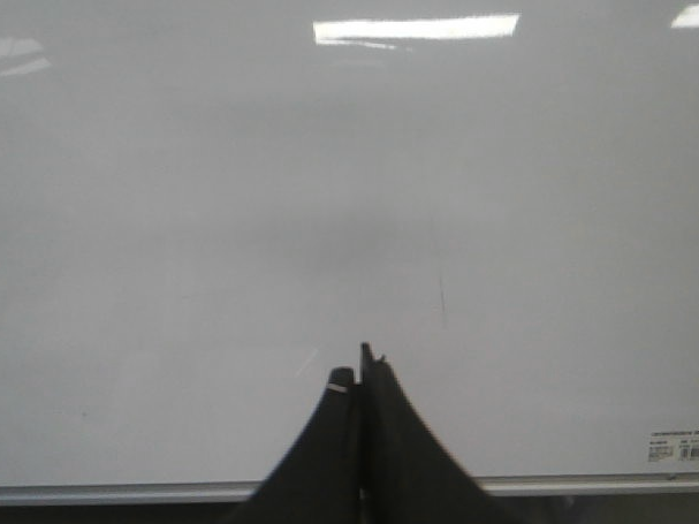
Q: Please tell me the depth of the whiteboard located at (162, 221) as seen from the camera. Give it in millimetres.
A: 376 millimetres
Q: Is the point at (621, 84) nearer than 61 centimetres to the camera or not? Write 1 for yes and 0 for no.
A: 1
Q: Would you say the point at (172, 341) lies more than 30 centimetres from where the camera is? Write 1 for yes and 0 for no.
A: 1
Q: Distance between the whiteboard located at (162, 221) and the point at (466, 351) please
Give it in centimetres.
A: 22.7 centimetres
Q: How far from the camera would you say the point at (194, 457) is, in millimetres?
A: 435 millimetres
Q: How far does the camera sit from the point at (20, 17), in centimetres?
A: 33.8 centimetres
